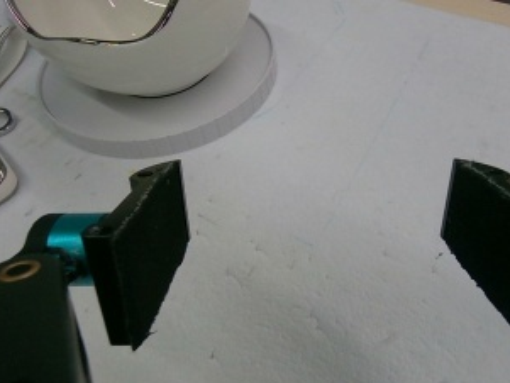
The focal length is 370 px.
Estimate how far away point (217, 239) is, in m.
0.193
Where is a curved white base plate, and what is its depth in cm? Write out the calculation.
Pixel: (116, 124)
Edges: (54, 121), (276, 69)
Size in the image = √((276 - 54)² + (121 - 69)²) = 228 px
Actual size ≈ 14.9 cm
Distance from the camera = focal length × actual size / size in the image = 370 × 14.9 / 228 = 24.2 cm
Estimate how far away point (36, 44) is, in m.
0.193
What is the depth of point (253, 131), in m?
0.238
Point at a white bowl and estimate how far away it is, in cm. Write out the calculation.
Pixel: (134, 46)
Edges: (36, 48), (232, 48)
Size in the image = 232 - 36 = 196 px
Actual size ≈ 10.4 cm
Distance from the camera = focal length × actual size / size in the image = 370 × 10.4 / 196 = 19.6 cm
